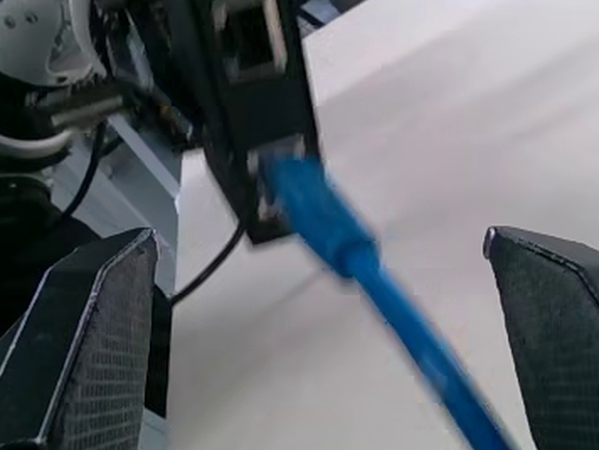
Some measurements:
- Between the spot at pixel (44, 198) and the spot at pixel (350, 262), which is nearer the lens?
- The spot at pixel (350, 262)
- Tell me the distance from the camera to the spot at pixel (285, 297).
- 0.352 m
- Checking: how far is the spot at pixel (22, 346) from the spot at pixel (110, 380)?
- 0.012 m
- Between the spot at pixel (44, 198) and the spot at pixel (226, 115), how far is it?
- 0.248 m
